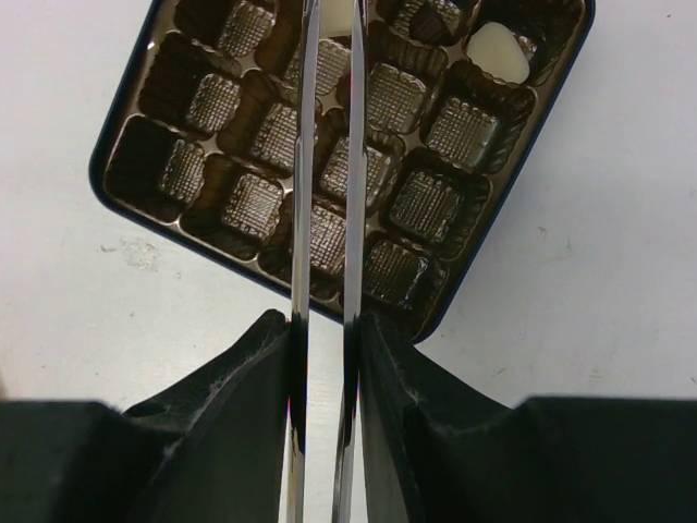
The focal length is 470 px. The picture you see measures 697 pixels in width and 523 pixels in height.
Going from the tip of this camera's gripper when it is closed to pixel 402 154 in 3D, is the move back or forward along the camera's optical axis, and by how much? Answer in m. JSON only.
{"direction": "forward", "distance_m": 0.078}

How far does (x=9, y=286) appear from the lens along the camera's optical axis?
11.42 inches

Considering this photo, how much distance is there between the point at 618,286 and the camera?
10.47 inches

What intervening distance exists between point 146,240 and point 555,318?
0.799 feet

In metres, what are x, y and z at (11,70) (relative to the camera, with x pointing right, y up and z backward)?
(-0.204, 0.116, -0.276)

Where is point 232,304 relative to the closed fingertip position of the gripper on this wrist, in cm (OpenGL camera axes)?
(-6.2, -0.8, -13.3)

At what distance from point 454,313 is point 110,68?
0.25 meters

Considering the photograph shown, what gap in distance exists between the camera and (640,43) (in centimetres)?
25.3

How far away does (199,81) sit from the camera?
0.865 ft

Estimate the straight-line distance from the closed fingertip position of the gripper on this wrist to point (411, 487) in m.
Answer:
0.09

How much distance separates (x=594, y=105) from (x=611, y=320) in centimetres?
11.9

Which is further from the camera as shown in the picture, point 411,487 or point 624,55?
point 624,55

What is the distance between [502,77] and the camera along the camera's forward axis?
238mm

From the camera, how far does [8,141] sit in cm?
28.0

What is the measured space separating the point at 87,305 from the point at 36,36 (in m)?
0.16

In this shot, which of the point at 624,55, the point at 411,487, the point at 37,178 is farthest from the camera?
the point at 37,178

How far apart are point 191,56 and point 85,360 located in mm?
196

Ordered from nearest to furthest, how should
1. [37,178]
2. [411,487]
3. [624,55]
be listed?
[411,487]
[624,55]
[37,178]

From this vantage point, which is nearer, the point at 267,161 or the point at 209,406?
the point at 209,406

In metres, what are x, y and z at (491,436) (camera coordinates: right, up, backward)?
(0.011, -0.014, -0.038)

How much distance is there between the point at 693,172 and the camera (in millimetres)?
258

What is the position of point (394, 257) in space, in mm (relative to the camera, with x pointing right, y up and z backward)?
(26, 2, -269)

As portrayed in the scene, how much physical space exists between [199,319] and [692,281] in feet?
0.92

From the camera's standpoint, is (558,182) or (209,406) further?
(558,182)

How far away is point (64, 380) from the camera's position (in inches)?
11.58

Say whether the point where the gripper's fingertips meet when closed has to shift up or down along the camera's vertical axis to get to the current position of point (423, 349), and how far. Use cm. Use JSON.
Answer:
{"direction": "down", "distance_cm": 3.3}

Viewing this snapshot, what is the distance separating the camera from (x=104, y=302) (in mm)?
287
